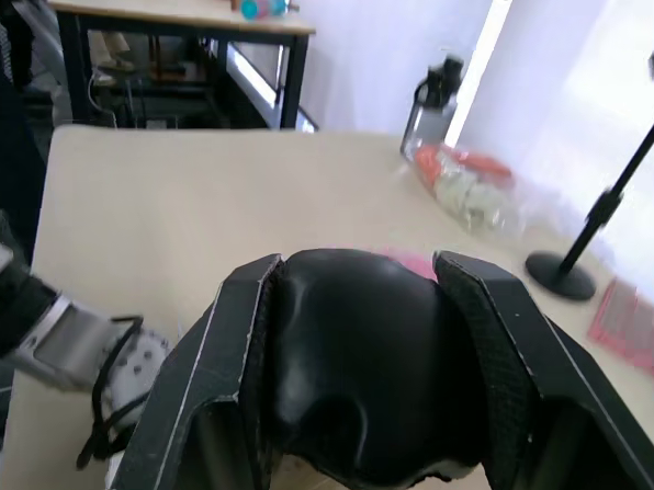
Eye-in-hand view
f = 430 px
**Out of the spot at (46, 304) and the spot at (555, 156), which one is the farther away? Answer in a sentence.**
Comparing the spot at (555, 156) and the spot at (46, 304), the more distant object is the spot at (555, 156).

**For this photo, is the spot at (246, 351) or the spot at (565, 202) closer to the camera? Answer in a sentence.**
Between the spot at (246, 351) and the spot at (565, 202), the one that comes first in depth is the spot at (246, 351).

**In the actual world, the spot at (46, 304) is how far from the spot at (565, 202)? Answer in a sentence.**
The spot at (46, 304) and the spot at (565, 202) sit about 74.6 cm from each other.

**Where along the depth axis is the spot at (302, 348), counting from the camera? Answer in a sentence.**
The spot at (302, 348) sits 7.1 cm from the camera.

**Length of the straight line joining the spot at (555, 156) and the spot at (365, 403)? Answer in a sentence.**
Taking depth into account, the spot at (555, 156) and the spot at (365, 403) are 91.9 cm apart.

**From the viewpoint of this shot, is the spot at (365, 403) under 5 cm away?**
nope

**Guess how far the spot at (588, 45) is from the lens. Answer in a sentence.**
From the viewpoint of this photo, the spot at (588, 45) is 76.7 cm away.

